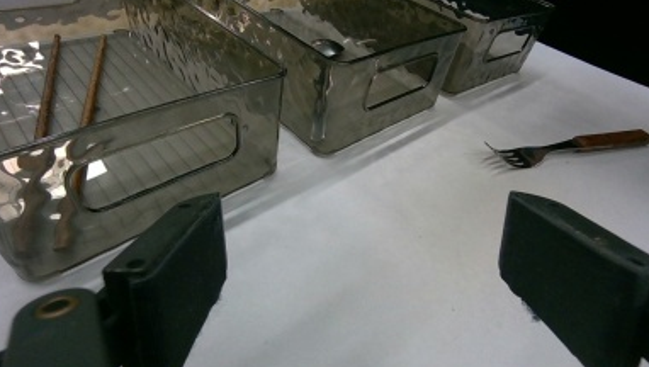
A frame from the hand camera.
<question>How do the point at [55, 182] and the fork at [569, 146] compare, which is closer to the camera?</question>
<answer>the point at [55, 182]</answer>
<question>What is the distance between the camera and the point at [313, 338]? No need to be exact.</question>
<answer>18 centimetres</answer>
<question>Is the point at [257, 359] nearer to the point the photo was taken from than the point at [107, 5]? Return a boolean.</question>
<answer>true</answer>
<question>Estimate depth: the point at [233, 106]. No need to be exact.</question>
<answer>19 centimetres</answer>
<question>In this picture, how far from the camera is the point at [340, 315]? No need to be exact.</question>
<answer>19 centimetres</answer>
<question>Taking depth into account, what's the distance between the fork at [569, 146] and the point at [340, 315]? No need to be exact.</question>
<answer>27 centimetres</answer>
